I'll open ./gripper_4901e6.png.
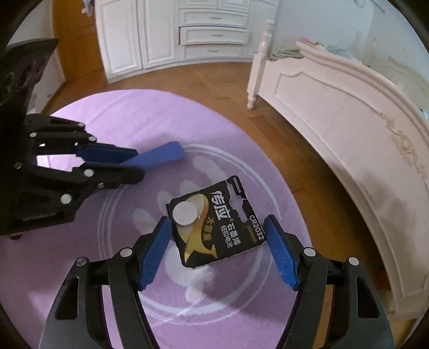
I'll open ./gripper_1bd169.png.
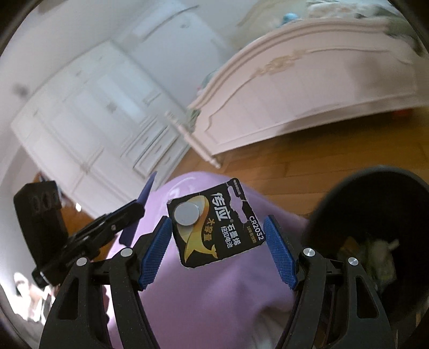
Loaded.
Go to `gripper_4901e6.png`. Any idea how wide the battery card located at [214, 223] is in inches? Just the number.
2.5
